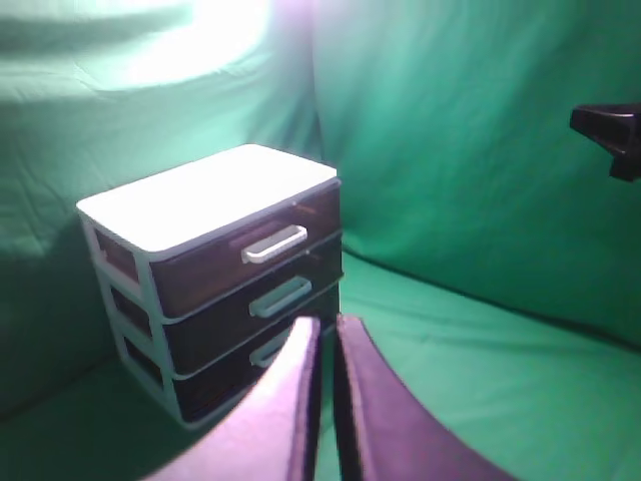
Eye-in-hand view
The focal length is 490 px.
Along the camera's viewing axis, the point at column 466, row 61 is 800 millimeters out.
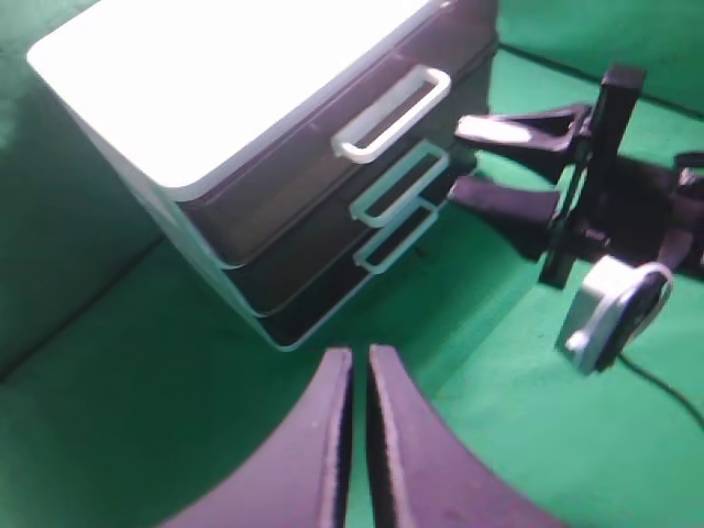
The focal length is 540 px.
Along the camera's viewing axis, the point at column 440, row 267 is 628 millimeters out.
